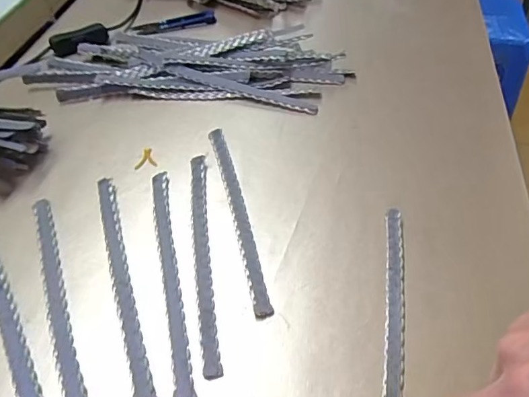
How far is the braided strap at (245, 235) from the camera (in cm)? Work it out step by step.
Edges: (214, 129), (265, 318)
Real size ≈ 15.9 cm
Apparent size = √((265 − 214)² + (318 − 129)²) = 196 px
Focal length ≈ 470 px
Depth = focal length × real size / apparent size = 470 × 15.9 / 196 = 38.1 cm
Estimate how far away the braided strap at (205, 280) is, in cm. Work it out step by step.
Edges: (195, 156), (213, 379)
Real size ≈ 16.7 cm
Apparent size = √((213 − 195)² + (379 − 156)²) = 224 px
Depth = focal length × real size / apparent size = 470 × 16.7 / 224 = 35.0 cm
